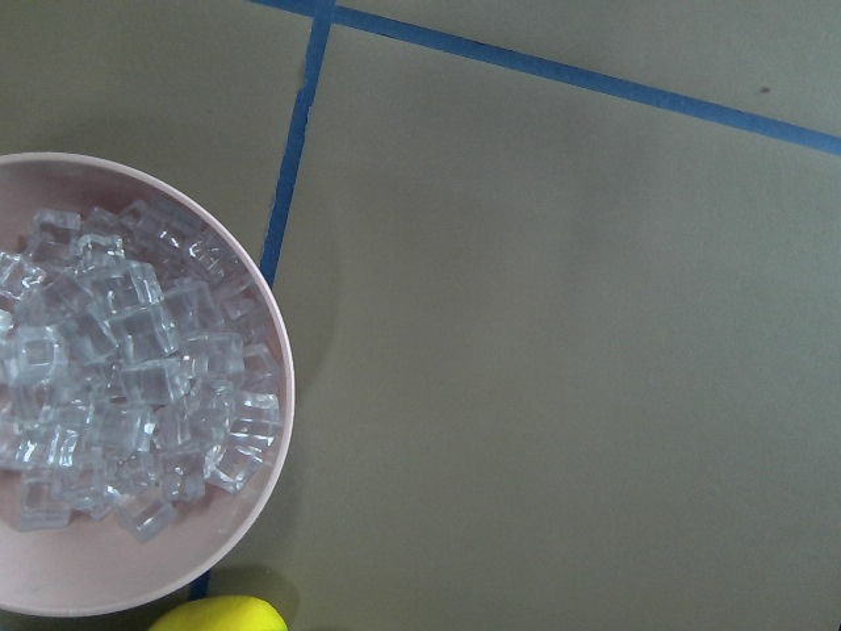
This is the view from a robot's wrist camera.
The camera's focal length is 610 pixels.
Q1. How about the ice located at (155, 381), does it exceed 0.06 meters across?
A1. no

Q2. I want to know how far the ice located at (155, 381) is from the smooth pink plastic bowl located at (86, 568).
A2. They're about 0.098 meters apart.

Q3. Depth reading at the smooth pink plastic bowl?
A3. The smooth pink plastic bowl sits about 0.297 meters away.

